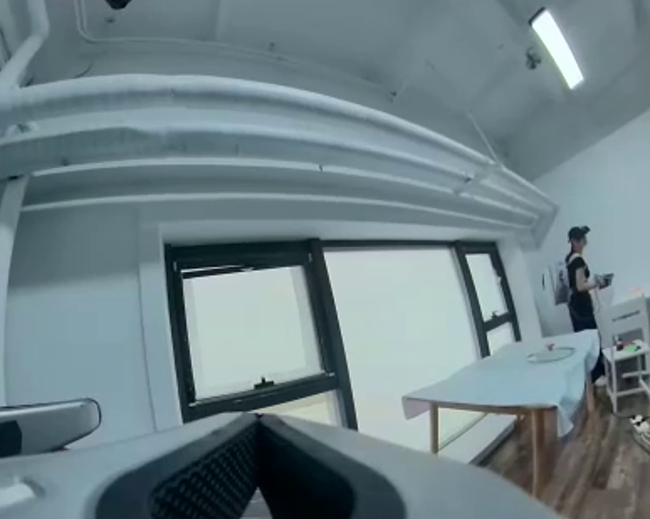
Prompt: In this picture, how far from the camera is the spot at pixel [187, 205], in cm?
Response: The camera sees the spot at pixel [187, 205] at a depth of 107.9 centimetres.

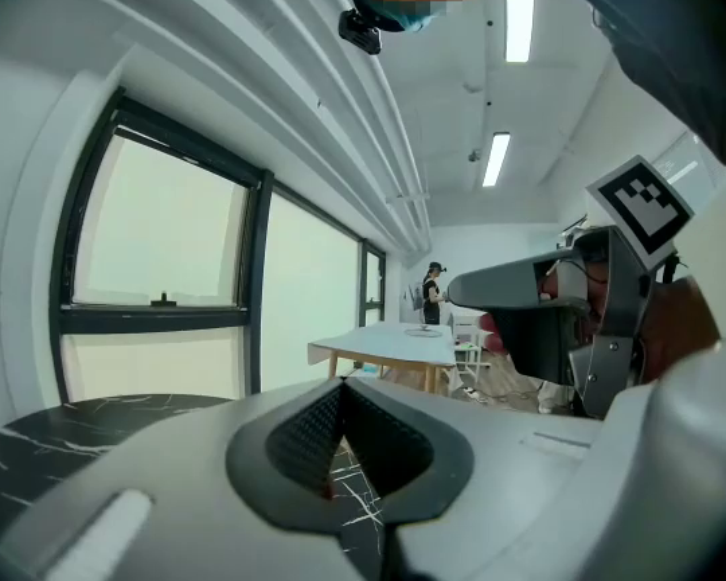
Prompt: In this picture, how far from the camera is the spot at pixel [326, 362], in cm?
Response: The camera sees the spot at pixel [326, 362] at a depth of 196.0 centimetres.

